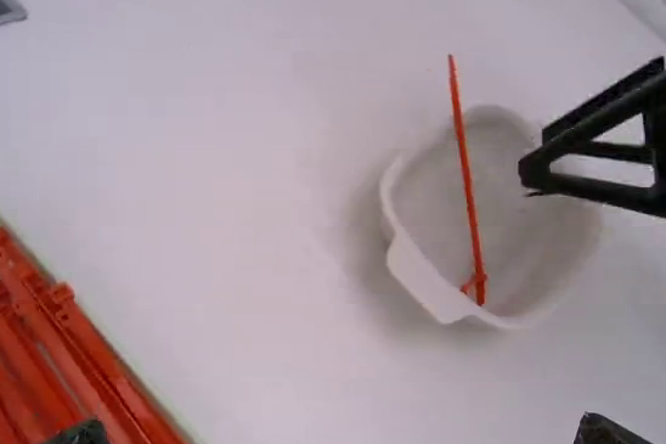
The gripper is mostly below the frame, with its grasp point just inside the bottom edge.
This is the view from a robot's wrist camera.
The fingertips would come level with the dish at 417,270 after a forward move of 18 cm.
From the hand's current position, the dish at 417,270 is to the right.
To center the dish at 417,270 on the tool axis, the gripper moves 4 cm right and 5 cm down.
